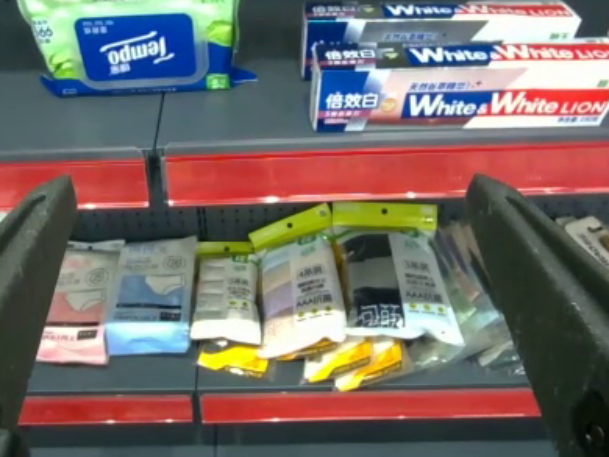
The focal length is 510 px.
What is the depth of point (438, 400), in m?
0.67
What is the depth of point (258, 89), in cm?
44.8
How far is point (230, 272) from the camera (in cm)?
78.0
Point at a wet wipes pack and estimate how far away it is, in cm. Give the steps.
Pixel: (133, 24)
Endpoints: (32, 27), (237, 20)
Apparent size = sqrt((237 - 32)^2 + (27 - 20)^2) = 205 px
Actual size: about 16.3 cm
Distance = focal length * actual size / apparent size = 510 * 16.3 / 205 = 40.6 cm
